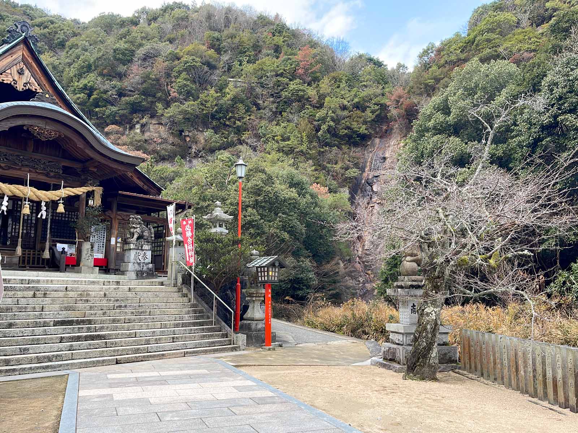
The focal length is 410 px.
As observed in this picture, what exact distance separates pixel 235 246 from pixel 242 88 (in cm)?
3344

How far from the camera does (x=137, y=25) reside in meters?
56.7

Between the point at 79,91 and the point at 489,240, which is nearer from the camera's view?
the point at 489,240

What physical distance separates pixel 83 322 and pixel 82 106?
38.2 meters

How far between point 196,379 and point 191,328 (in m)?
4.27

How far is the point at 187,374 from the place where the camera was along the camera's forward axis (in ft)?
25.1

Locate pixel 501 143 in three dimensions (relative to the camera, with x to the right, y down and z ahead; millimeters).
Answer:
(10066, -3470, 19281)

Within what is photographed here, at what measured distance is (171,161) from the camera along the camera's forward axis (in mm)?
39375

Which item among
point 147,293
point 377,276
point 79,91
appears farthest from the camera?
point 79,91

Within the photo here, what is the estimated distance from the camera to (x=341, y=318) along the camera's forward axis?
16.8 m

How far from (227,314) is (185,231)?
3037 millimetres

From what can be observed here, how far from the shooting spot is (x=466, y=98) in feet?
75.4

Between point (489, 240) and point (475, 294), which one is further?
point (489, 240)

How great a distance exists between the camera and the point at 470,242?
7.35 metres

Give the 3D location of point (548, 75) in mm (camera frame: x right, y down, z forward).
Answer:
(10899, -5930, 17047)

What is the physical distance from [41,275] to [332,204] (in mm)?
21077

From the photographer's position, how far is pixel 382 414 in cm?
538

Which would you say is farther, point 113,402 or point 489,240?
point 489,240

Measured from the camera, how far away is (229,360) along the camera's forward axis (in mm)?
9453

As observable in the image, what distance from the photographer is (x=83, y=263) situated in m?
15.8

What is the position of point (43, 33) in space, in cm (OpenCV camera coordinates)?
(-2982, -2219, 4931)

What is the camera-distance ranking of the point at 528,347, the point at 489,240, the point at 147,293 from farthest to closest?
the point at 147,293 > the point at 489,240 > the point at 528,347

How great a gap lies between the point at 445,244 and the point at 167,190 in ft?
75.4
